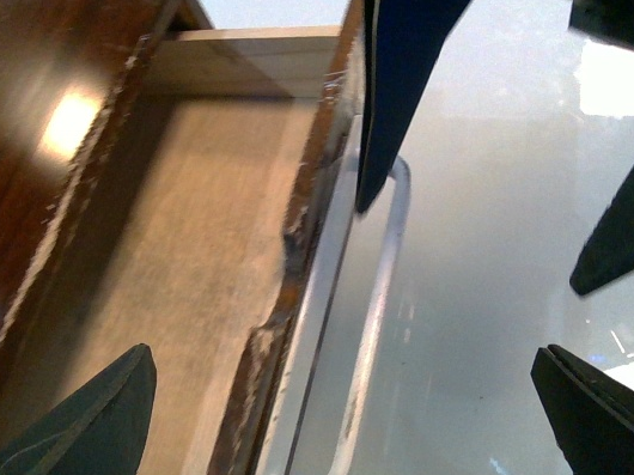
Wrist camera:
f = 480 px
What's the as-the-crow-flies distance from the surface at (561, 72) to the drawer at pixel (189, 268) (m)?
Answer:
0.376 meters.
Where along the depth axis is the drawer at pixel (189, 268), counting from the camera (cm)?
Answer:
25.9 centimeters.
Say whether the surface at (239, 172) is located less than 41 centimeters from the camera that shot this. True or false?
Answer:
True.
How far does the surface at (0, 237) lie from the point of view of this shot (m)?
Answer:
0.220 meters.
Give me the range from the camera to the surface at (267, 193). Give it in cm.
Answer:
27.2 centimeters.
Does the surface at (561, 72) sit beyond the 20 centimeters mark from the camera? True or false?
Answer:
True.
